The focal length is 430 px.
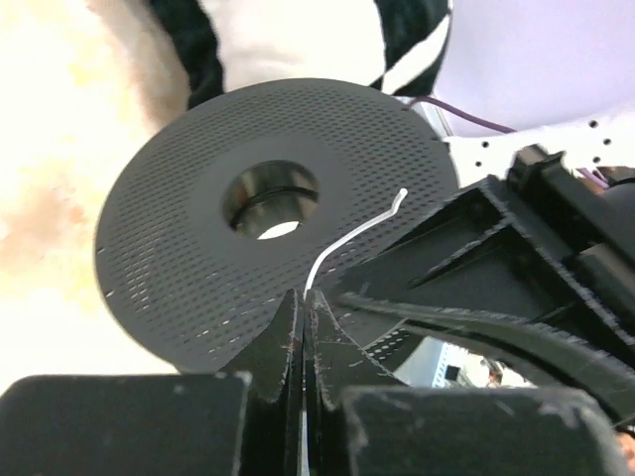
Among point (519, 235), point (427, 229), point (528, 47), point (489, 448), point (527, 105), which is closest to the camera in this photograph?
point (489, 448)

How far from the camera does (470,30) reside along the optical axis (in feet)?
2.30

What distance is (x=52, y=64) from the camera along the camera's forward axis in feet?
1.05

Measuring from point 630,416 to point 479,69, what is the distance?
2.396 feet

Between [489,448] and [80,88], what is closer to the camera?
[489,448]

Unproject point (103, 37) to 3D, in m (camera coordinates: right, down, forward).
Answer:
(-0.179, -0.168, 0.349)

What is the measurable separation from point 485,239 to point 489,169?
0.33 m

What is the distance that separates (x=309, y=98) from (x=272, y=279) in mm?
126

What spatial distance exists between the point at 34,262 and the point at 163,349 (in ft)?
0.60

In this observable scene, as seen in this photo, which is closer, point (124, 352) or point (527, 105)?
point (124, 352)

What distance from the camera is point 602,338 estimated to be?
147 millimetres

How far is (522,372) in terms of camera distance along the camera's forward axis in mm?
177

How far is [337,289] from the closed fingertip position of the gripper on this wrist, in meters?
0.04

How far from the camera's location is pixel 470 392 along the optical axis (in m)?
0.03

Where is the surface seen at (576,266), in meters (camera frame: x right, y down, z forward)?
(0.092, 0.010, 0.154)

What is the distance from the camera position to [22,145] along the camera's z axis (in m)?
0.30

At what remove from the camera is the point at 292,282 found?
8.07 inches

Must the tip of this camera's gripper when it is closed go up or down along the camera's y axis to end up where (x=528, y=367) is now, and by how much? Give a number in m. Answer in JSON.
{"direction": "down", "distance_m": 0.032}

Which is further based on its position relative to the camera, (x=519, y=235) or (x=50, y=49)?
(x=50, y=49)

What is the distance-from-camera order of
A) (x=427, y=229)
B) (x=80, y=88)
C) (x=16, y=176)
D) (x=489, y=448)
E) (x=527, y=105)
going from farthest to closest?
(x=527, y=105)
(x=80, y=88)
(x=16, y=176)
(x=427, y=229)
(x=489, y=448)

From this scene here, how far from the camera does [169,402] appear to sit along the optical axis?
0.03 m

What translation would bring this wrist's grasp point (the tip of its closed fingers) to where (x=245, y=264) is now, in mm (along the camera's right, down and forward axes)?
(-32, -6, 67)

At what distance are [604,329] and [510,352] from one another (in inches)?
1.41

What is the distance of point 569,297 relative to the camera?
15.6cm

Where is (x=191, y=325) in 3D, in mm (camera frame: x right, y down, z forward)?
(-60, 42, 203)

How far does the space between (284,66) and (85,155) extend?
6.89 inches

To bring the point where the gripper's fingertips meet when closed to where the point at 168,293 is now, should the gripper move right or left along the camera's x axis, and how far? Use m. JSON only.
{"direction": "left", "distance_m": 0.071}
